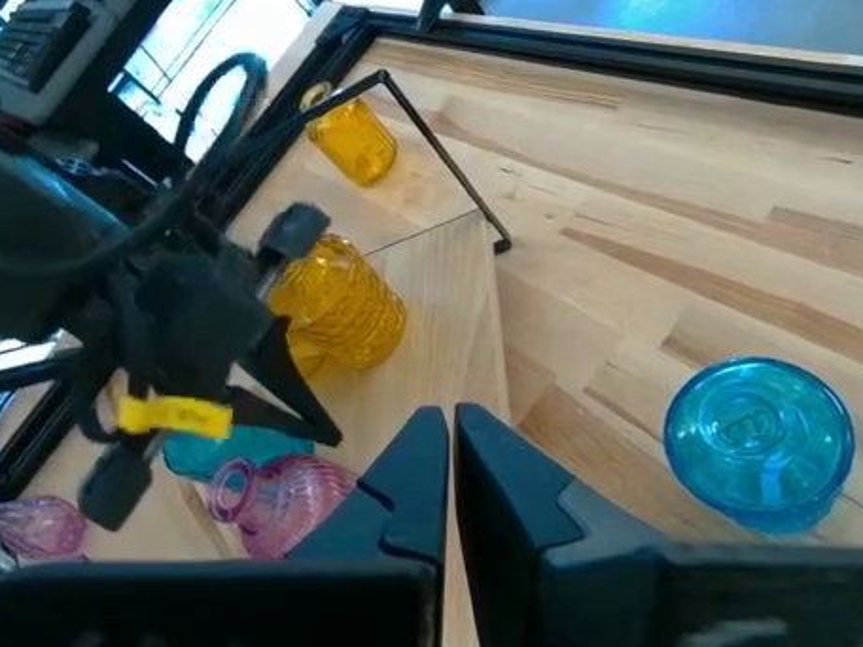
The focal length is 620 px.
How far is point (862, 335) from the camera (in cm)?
31.8
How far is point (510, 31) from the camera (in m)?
0.58
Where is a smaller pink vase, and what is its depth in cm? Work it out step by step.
Position in the image: (38, 524)
Opposite edges: (18, 554), (22, 499)
Span in the image = √((22 - 18)² + (554 - 499)²) = 55 px
Physical span ≈ 5.0 cm
Depth = focal length · physical span / span in the image = 620 · 5.0 / 55 = 56.4 cm
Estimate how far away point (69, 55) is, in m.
0.97
